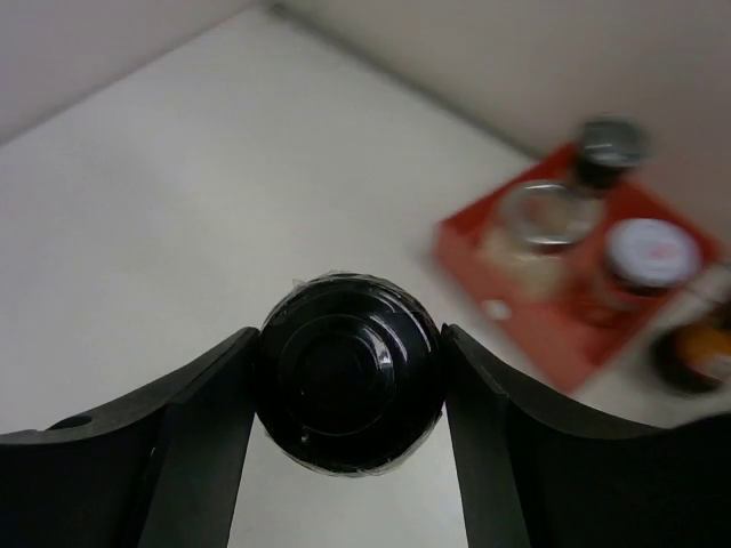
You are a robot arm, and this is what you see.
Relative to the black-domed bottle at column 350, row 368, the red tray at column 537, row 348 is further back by 0.268 m.
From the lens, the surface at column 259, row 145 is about 0.543 m away.
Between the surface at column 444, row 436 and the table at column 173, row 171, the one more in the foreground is the surface at column 444, row 436.
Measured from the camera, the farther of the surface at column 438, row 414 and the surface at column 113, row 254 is the surface at column 113, row 254.
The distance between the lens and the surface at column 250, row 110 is 0.573 m.
